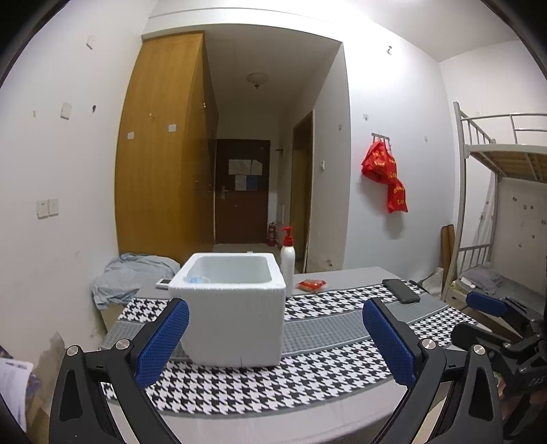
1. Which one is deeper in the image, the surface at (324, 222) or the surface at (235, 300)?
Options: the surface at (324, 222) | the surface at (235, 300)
the surface at (324, 222)
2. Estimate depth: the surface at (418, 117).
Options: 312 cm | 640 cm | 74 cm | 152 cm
152 cm
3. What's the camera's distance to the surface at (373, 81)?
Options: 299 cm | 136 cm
136 cm
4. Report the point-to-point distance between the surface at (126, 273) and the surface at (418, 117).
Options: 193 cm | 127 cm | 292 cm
292 cm
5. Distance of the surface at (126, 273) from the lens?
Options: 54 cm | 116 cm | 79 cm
116 cm
